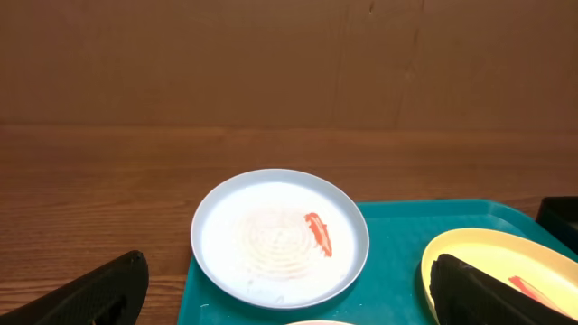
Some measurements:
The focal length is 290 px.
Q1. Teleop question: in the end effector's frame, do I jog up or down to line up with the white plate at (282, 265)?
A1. down

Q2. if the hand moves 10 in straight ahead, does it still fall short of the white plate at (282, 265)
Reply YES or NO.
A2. NO

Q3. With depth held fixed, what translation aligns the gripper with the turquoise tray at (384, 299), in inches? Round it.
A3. 3 in to the right, 6 in down

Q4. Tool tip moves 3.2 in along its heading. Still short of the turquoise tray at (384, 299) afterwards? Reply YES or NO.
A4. YES

